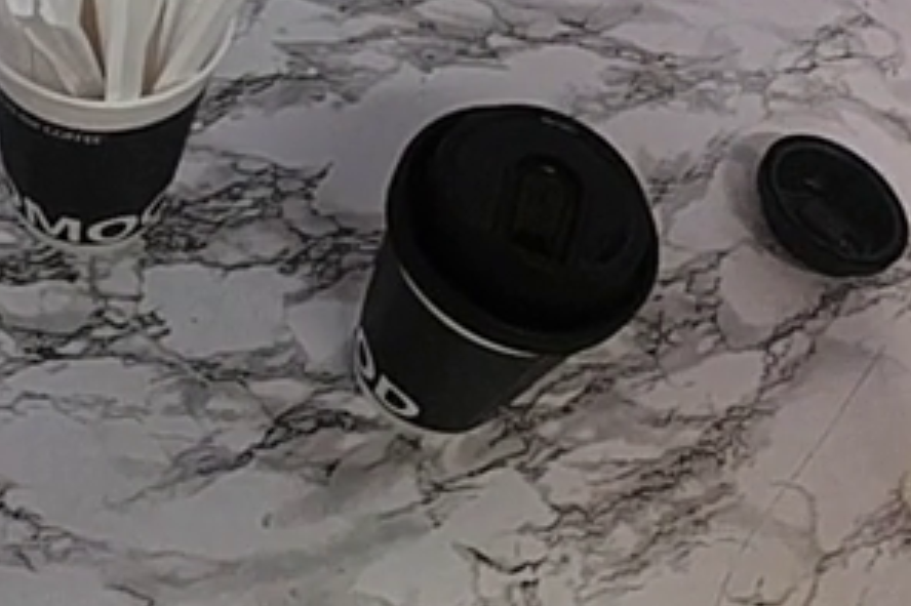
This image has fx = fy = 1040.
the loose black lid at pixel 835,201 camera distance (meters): 0.538
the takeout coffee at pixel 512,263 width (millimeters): 81
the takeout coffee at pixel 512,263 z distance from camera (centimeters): 29.6
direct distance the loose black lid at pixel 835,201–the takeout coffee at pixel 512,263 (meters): 0.300
